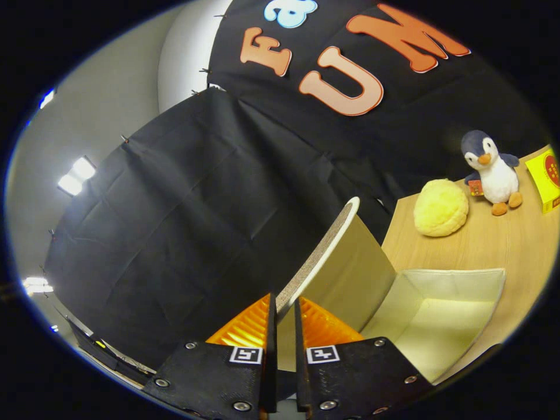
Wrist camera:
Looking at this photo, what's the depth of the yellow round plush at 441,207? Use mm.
It's 329 mm away.
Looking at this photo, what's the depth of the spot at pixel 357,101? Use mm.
It's 579 mm away.
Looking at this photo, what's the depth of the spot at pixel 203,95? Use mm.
It's 971 mm away.
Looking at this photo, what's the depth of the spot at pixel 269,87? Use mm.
It's 786 mm away.
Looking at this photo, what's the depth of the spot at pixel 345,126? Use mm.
It's 745 mm away.
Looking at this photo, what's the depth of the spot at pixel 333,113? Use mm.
It's 719 mm away.
